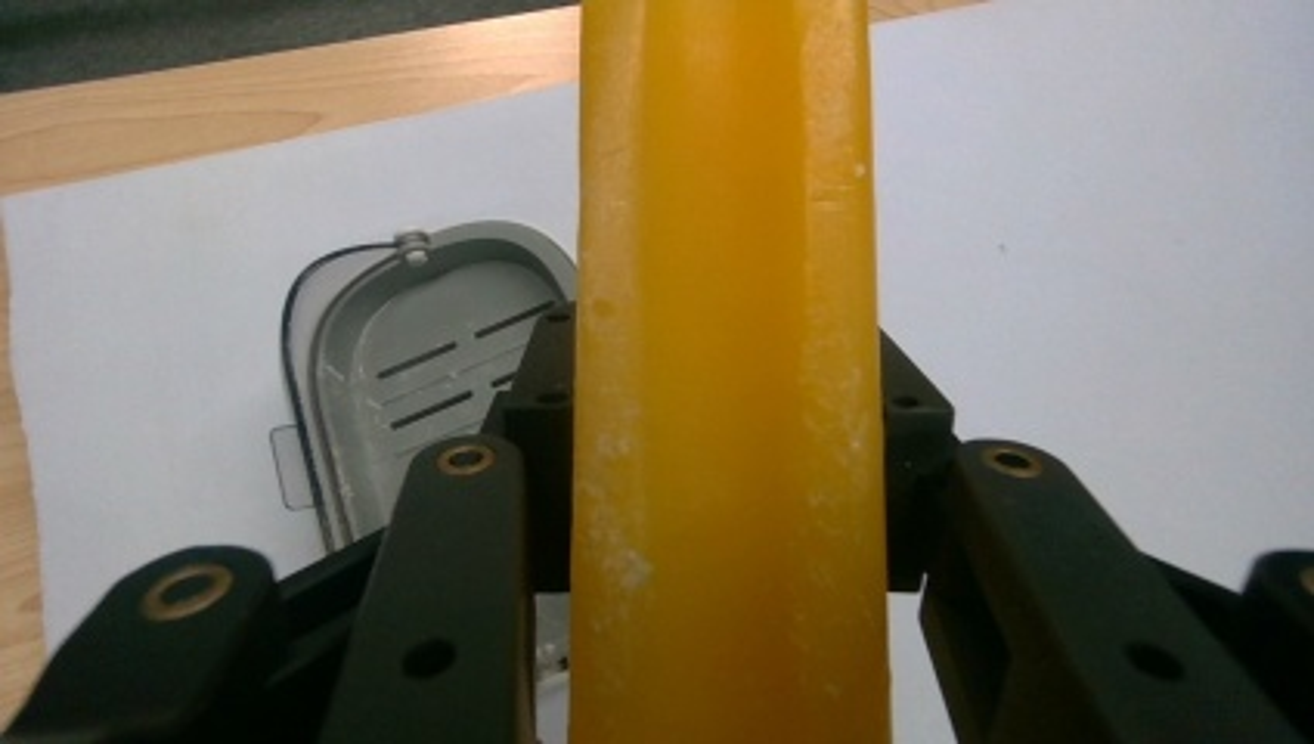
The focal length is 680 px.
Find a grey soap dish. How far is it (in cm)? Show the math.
Location: (413, 314)
Opposite edges: (302, 439), (517, 224)
Apparent size = sqrt((517 - 302)^2 + (439 - 224)^2) = 304 px
Real size: about 8.5 cm
Depth = focal length * real size / apparent size = 680 * 8.5 / 304 = 19.0 cm
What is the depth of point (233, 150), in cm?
27.6
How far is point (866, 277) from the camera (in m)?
0.07
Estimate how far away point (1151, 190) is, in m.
0.31
